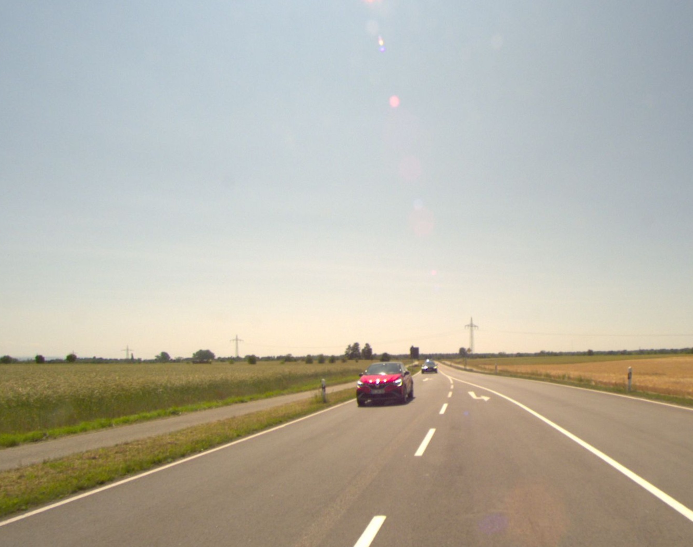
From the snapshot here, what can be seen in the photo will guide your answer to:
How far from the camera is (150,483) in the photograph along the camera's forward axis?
770cm

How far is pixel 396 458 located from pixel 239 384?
19.6 m

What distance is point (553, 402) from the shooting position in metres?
14.9

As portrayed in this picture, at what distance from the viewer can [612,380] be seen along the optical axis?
31412mm

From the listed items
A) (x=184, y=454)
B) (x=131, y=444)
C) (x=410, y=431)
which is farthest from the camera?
(x=131, y=444)

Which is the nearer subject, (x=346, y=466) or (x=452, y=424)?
(x=346, y=466)

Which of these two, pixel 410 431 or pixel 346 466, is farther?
pixel 410 431

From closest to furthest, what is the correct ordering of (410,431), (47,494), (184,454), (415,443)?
(47,494)
(415,443)
(184,454)
(410,431)

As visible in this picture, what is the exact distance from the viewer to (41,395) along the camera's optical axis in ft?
52.3

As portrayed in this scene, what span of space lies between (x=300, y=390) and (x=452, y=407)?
622 inches

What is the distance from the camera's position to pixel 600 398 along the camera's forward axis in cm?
1490

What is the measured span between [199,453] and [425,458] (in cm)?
468

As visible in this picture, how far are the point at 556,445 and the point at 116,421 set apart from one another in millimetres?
15190

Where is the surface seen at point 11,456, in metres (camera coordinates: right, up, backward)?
(-7.12, -4.11, -11.77)

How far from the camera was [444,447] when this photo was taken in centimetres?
836

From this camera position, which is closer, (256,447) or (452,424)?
(256,447)

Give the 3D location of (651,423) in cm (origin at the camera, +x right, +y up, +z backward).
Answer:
(694, -329, -925)

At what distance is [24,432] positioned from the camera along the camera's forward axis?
47.5 ft

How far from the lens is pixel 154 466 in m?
8.62

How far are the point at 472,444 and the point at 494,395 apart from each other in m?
11.1

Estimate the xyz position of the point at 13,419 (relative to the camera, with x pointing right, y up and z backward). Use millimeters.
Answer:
(-8506, -3999, -14342)

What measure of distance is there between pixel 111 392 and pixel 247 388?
980cm

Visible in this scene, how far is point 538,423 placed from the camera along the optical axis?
1039 cm
